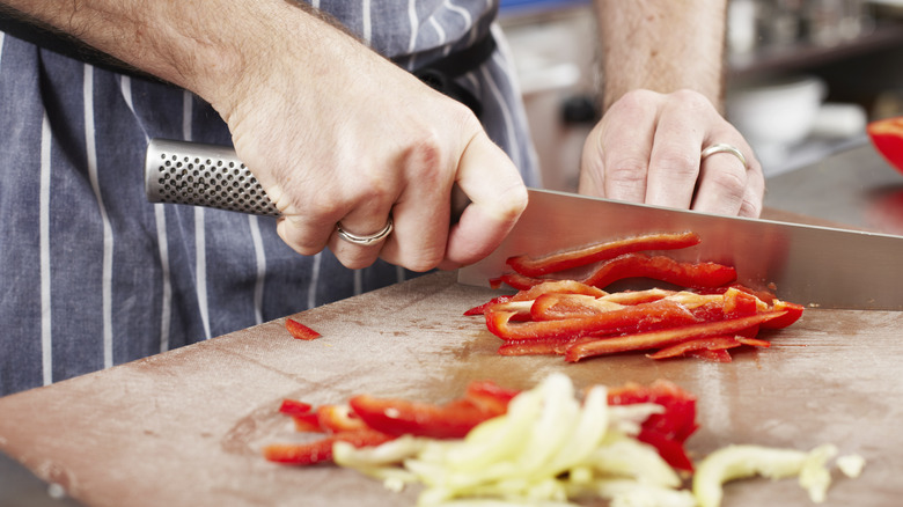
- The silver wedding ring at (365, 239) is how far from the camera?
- Roughly 0.508 metres.
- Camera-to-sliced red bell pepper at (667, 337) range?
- Roughly 0.499 metres.
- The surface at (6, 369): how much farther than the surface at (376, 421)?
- The gap is 0.143 metres.
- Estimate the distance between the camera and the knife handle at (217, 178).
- Estimated at 0.514 metres.
